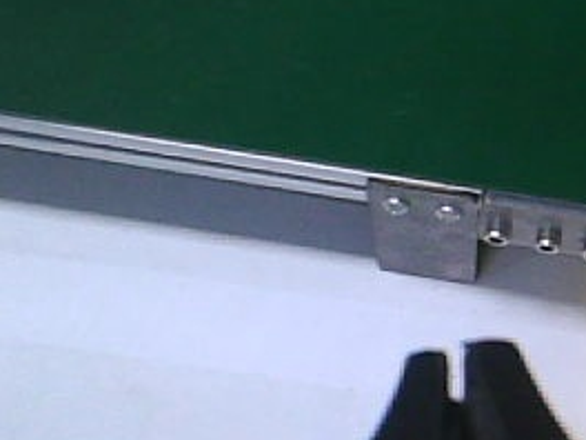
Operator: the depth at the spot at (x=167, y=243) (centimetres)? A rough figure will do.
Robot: 39 cm
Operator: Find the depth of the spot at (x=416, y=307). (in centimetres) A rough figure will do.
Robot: 37 cm
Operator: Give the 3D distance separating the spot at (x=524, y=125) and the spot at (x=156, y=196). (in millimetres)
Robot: 143 mm
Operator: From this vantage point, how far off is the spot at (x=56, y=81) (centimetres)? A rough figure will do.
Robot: 34 cm
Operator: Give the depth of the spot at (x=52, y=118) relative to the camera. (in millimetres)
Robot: 332 mm
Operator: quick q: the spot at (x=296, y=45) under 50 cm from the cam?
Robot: yes
